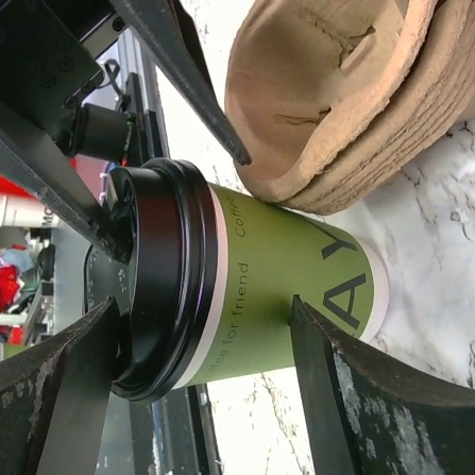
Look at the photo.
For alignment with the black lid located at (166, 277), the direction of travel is left.
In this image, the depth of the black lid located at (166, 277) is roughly 12.7 centimeters.
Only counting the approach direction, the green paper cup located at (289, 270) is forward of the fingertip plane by 1.2 centimeters.
